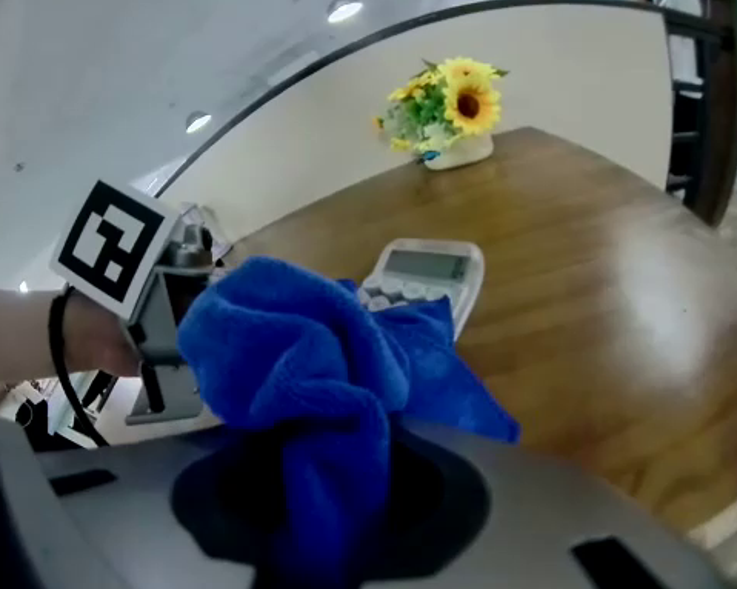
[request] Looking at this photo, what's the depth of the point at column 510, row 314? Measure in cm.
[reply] Close to 15.9 cm.
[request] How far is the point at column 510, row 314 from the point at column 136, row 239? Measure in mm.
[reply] My estimate is 236 mm.
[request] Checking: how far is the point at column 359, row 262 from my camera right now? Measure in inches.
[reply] Looks like 11.1 in.
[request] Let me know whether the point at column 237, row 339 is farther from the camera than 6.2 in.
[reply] nope
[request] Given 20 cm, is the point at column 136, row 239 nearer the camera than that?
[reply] yep
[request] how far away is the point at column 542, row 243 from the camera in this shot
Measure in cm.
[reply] Somewhere near 18.8 cm.
